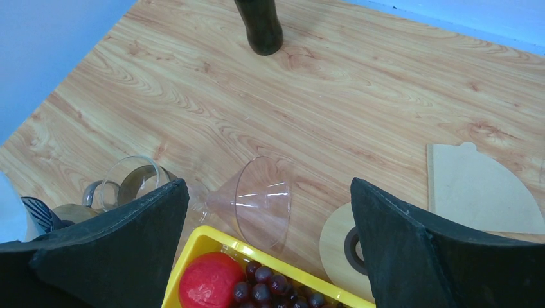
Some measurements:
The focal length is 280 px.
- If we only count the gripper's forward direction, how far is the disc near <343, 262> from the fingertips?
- ~1.1 inches.
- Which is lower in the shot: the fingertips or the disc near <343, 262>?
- The disc near <343, 262>.
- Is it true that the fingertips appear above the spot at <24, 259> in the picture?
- Yes.
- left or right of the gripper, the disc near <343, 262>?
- Right.
